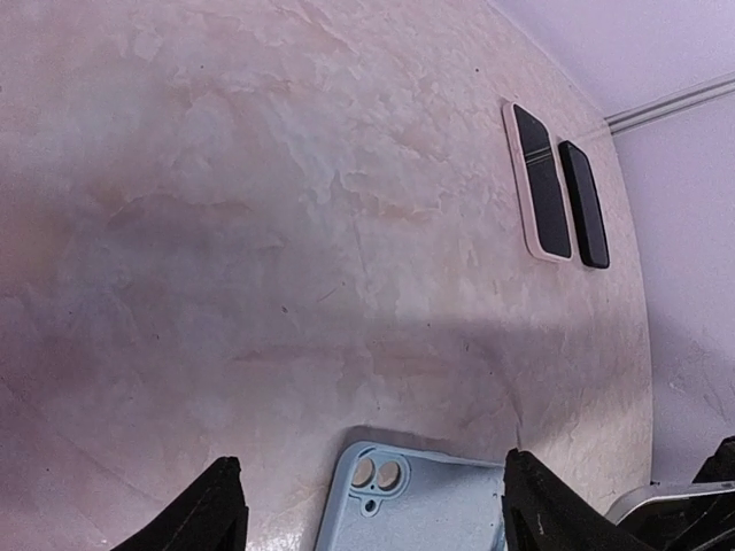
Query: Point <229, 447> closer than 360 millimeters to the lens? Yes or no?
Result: yes
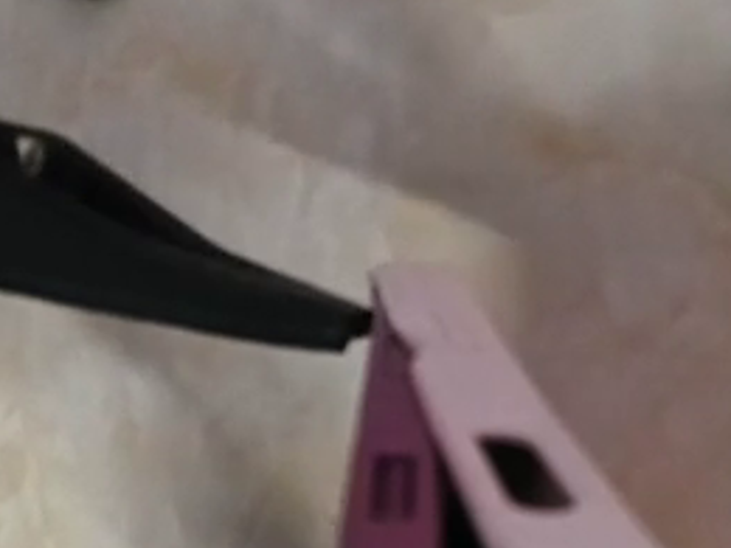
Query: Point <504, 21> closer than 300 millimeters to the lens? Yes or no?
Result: yes
